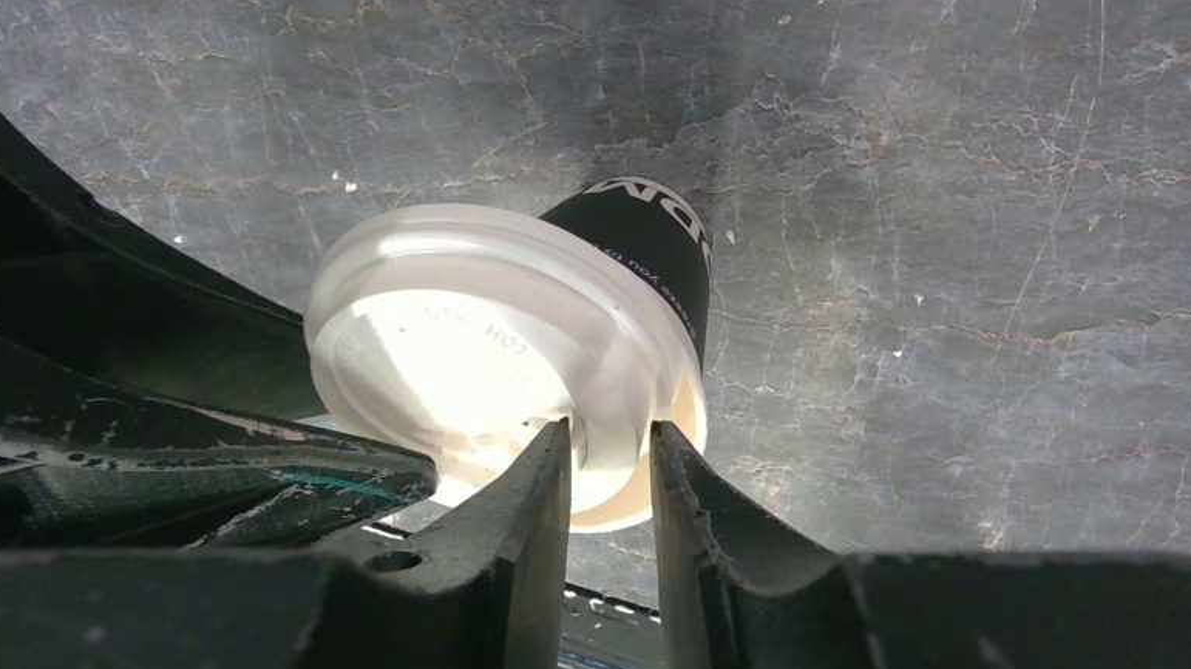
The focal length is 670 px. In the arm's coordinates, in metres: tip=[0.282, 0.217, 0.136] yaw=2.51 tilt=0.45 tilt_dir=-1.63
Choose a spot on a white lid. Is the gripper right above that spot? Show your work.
White lid: pixel (485, 329)
Going straight down, the gripper lands at: (609, 434)
Gap right in the image: about -0.026 m
Gap up in the image: about 0.025 m
Image right, in the arm's axes = (cos(yaw), sin(yaw)) = (cos(2.51), sin(2.51)) = (-0.807, 0.590)
Image up, in the arm's axes = (-sin(yaw), cos(yaw)) = (-0.590, -0.807)
Move = gap right * image right + gap up * image up = -0.026 * (-0.807, 0.590) + 0.025 * (-0.590, -0.807) = (0.006, -0.036) m
Goal = tip + move = (0.282, 0.217) + (0.006, -0.036) = (0.288, 0.181) m
Distance to move = sqrt(0.006^2 + (-0.036)^2) = 0.036 m
Lined up (within 0.02 m)? 0.036 >= 0.02, so no
